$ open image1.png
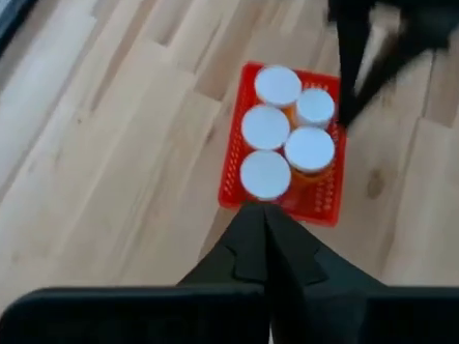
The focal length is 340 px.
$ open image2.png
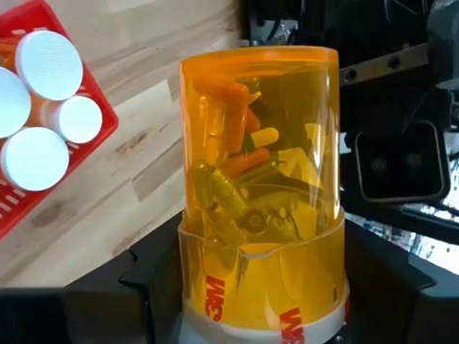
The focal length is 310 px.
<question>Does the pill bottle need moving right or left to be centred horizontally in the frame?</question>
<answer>right</answer>
